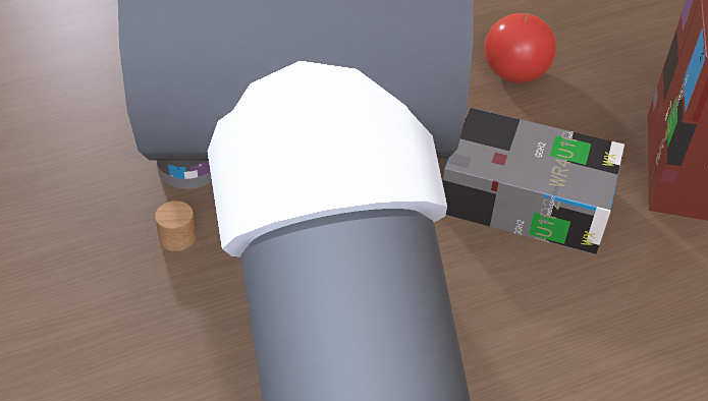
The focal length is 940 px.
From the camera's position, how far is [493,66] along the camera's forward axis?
1072 mm

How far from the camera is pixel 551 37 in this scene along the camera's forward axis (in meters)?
1.058

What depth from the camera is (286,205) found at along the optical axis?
0.251 meters

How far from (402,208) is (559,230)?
0.671 m

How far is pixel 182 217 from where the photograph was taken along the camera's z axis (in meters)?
0.890

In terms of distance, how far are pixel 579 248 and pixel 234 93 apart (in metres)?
0.706

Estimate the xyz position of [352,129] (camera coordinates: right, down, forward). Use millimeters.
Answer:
(0, -19, 255)

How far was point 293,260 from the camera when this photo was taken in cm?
25.3

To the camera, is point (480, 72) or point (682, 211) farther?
point (480, 72)

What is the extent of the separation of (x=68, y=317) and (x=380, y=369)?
2.163ft

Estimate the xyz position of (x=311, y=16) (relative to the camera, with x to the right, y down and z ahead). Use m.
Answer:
(-0.012, -0.050, 0.254)

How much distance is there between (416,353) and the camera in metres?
0.249

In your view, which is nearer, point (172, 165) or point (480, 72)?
point (172, 165)

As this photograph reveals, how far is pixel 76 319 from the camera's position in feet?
2.768

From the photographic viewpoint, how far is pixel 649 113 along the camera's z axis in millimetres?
1052

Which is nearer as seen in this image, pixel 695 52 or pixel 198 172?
pixel 695 52

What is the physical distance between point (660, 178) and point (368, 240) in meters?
0.737
